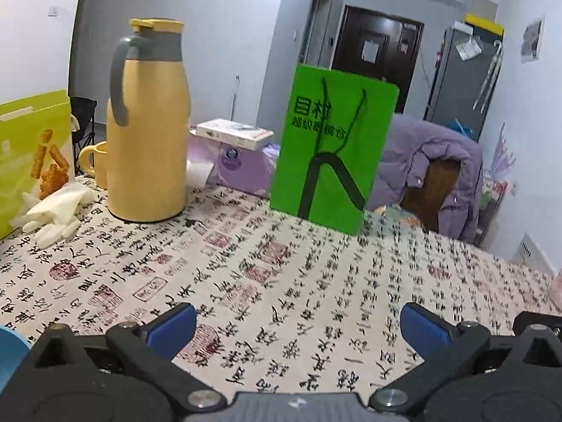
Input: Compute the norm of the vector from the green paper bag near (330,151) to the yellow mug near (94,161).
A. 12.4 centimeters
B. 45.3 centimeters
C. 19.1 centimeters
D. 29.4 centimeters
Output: B. 45.3 centimeters
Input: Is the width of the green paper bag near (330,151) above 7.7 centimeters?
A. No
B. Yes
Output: B. Yes
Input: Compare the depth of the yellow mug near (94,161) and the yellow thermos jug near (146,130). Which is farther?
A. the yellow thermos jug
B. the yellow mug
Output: B. the yellow mug
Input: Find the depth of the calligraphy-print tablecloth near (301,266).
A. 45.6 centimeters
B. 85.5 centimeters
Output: A. 45.6 centimeters
